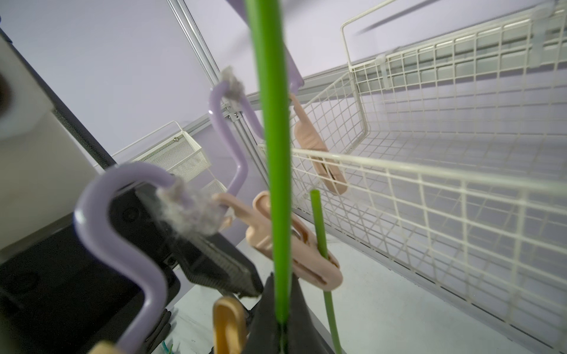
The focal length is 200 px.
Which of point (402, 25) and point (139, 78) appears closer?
point (402, 25)

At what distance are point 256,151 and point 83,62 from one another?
1.582ft

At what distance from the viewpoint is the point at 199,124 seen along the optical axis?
604mm

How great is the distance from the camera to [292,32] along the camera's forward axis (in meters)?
0.306

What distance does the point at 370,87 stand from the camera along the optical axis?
233 mm

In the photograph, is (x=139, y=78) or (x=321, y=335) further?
(x=139, y=78)

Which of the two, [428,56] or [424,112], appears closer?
[428,56]

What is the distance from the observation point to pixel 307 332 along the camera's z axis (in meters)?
0.061

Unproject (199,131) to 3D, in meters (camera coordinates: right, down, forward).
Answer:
(-0.252, -0.121, 0.620)

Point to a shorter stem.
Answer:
[319,229]

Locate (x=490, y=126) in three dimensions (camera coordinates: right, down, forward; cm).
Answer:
(20.4, -4.1, 19.2)

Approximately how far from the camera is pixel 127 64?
499mm

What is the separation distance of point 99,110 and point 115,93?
2.10 inches

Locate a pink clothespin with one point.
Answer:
[294,251]

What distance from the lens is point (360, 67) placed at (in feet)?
0.750

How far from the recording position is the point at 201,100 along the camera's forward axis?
23.86 inches

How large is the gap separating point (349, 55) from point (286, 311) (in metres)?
0.279

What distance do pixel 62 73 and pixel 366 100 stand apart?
2.099 feet

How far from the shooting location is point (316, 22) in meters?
0.266
